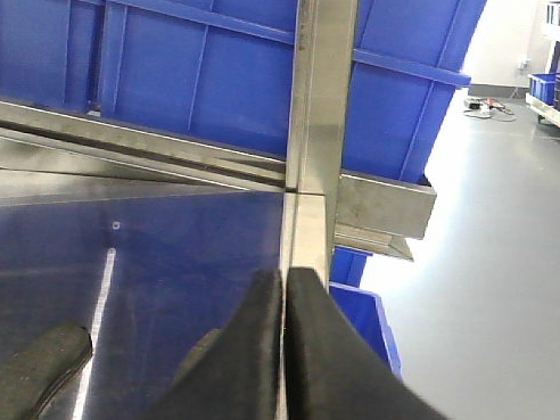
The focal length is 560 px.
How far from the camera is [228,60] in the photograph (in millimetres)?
704

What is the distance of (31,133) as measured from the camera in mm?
704

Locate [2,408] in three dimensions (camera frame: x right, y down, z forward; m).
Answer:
(-0.152, 0.108, 0.321)

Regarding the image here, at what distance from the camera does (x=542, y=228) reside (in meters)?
2.777

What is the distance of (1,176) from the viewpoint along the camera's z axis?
2.130 feet

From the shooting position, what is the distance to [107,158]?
26.47 inches

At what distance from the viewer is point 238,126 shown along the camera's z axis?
0.740 m

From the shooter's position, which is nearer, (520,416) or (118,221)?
(118,221)

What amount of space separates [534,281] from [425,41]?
74.63 inches

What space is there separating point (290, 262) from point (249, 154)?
227 millimetres

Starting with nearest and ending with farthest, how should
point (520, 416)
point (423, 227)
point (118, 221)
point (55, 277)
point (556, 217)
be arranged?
1. point (55, 277)
2. point (118, 221)
3. point (423, 227)
4. point (520, 416)
5. point (556, 217)

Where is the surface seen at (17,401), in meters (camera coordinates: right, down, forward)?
(-0.146, 0.106, 0.326)

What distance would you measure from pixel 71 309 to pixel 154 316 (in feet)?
0.205

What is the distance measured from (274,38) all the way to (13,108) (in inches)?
13.01

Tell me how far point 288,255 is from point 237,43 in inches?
12.07

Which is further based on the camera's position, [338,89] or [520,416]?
[520,416]

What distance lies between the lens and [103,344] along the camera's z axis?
0.395 metres

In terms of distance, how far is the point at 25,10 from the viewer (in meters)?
0.724

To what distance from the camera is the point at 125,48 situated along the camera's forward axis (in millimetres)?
707

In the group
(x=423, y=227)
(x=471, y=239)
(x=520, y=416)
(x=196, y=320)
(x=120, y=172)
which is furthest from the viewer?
(x=471, y=239)

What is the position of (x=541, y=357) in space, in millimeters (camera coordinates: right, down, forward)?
(844, 476, 1867)

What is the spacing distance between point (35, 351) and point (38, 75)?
20.39 inches
